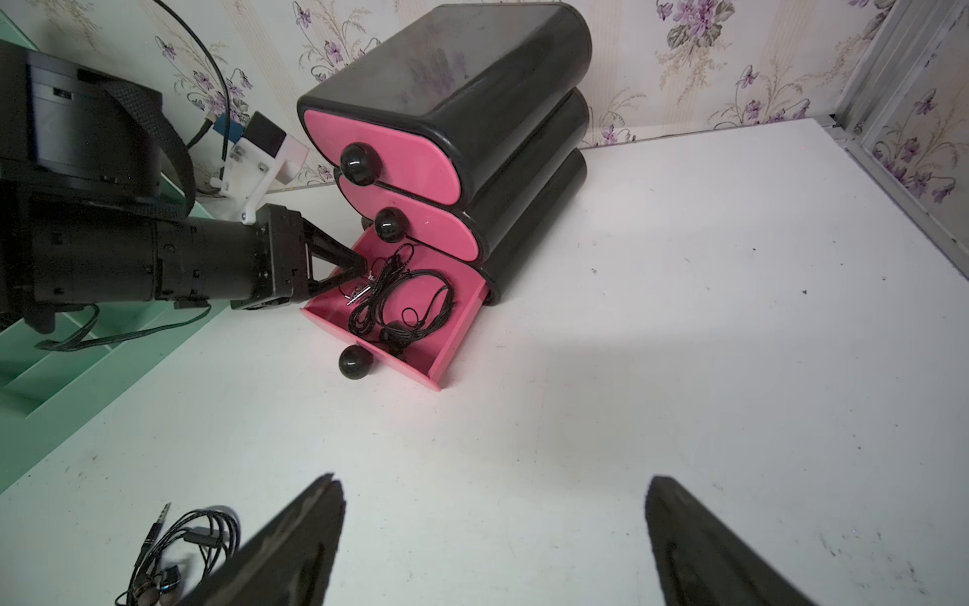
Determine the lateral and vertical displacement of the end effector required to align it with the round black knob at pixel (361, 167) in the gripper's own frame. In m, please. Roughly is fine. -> Left by 0.10 m / up by 0.06 m
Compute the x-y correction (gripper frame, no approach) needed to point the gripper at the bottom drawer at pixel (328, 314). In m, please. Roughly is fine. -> Left by 0.18 m / down by 0.09 m
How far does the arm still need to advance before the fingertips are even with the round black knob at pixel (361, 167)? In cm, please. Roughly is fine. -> Roughly 21 cm
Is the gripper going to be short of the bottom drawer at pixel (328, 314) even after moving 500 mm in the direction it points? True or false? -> False
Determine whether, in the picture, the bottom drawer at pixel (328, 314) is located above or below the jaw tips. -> Above
